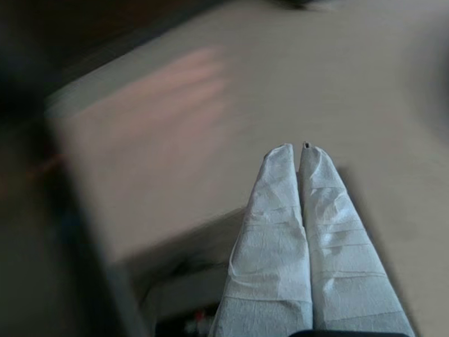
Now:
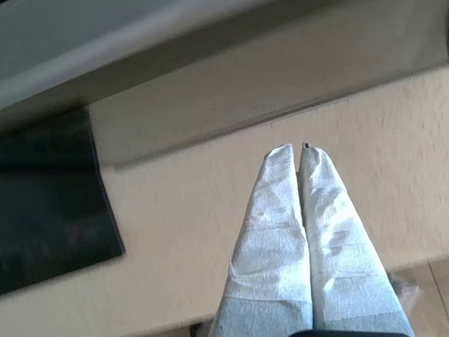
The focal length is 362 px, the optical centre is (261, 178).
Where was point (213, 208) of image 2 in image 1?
[133, 150]
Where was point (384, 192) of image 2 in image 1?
[271, 127]
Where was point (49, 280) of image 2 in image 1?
out of view
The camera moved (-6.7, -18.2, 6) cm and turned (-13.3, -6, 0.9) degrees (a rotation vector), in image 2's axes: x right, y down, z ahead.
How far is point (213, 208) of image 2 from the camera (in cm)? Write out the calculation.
Same point in image 1: (133, 150)
Lens distortion: small
With the camera's turn undone = (133, 150) rotated by (13.3, 6, -0.9) degrees = (169, 66)
Disparity in y = 66 - 208 = -142 px
Pixels from centre = 66 - 178 = -112 px
Depth = (focal length * move down - pixels from centre * move ahead) / disparity = (362 * (-18.2) - (-112) * 6) / (-142) = (-6588.4 - (-672)) / (-142) = -5916.4 / (-142) = 41.7 cm
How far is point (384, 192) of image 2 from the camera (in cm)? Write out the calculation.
Same point in image 1: (271, 127)
Lens distortion: small
With the camera's turn undone = (271, 127) rotated by (13.3, 6, -0.9) degrees = (310, 35)
Disparity in y = 35 - 192 = -157 px
Pixels from centre = 35 - 178 = -143 px
Depth = (focal length * move down - pixels from centre * move ahead) / disparity = (362 * (-18.2) - (-143) * 6) / (-157) = (-6588.4 - (-858)) / (-157) = -5730.4 / (-157) = 36.5 cm
